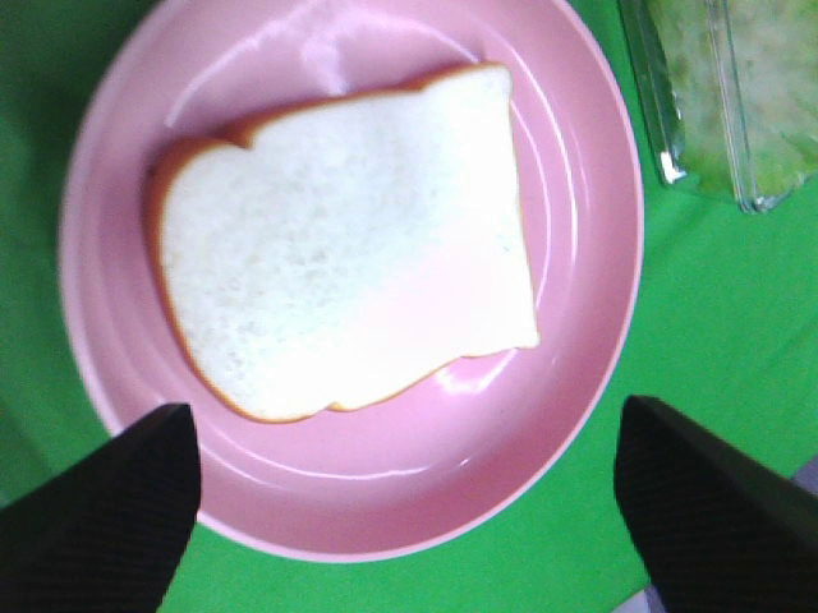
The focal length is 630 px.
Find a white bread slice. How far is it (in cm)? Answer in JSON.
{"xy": [336, 242], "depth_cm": 19.8}
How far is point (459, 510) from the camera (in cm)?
24.8
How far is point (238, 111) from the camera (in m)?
0.190
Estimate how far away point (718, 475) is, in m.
0.088
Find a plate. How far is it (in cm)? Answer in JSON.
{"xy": [387, 479], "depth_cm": 24.7}
